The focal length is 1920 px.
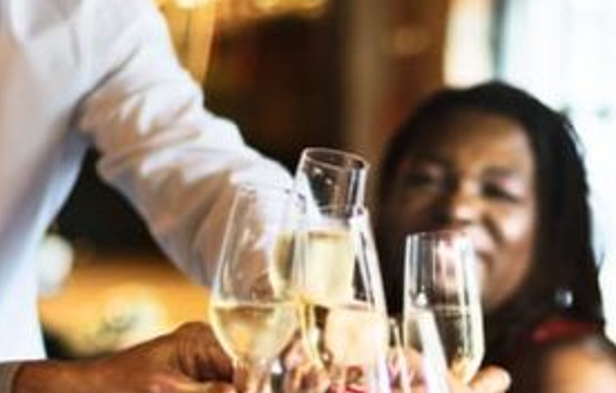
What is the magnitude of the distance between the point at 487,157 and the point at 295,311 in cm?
131

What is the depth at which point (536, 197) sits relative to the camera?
3.11m

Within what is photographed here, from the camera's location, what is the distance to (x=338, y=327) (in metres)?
1.91

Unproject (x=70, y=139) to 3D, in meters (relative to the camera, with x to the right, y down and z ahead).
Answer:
(-0.35, -0.08, 2.91)

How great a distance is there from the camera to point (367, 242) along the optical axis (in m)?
2.08

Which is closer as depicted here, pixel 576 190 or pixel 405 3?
pixel 576 190

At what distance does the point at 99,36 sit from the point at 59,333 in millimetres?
3341

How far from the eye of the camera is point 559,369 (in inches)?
109

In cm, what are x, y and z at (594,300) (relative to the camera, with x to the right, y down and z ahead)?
(46, 17, 309)

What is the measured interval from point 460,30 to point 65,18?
3.84 metres

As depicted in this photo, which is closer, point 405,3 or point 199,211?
point 199,211

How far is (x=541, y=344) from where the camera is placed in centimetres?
282

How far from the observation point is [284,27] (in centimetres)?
799

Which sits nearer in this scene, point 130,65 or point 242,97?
point 130,65

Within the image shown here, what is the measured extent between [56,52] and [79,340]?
3.32 meters

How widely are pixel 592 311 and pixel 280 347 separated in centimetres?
133

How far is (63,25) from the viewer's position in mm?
2852

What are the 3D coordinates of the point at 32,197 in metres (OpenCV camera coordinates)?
(-0.40, 0.00, 2.84)

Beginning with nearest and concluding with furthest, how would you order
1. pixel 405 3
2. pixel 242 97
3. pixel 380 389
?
pixel 380 389, pixel 405 3, pixel 242 97

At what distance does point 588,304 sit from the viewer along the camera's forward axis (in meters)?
3.09

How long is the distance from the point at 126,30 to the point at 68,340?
10.7ft

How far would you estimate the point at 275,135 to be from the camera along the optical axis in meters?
8.12

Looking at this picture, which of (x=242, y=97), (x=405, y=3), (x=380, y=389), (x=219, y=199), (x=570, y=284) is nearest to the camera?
(x=380, y=389)
